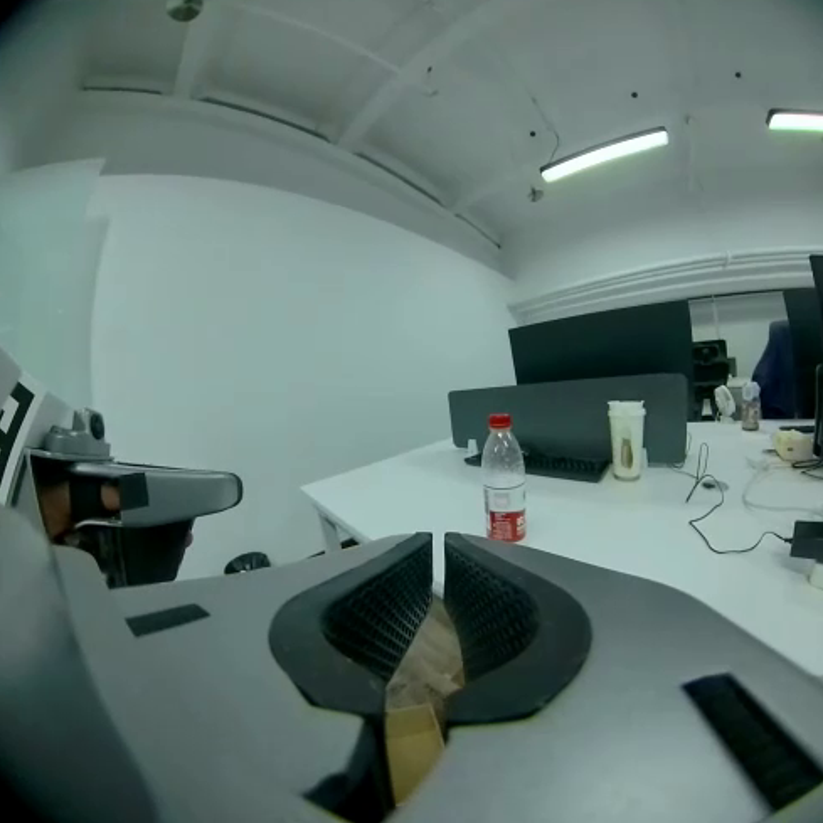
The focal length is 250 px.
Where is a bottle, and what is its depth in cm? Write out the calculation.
Pixel: (504, 460)
Opposite edges: (482, 477), (524, 477)
Apparent span = 524 − 482 = 42 px
True span ≈ 6.1 cm
Depth = focal length × true span ÷ apparent span = 250 × 6.1 ÷ 42 = 36.3 cm
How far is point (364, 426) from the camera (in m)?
1.676
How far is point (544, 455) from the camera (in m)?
0.776
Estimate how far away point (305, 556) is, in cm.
132.7
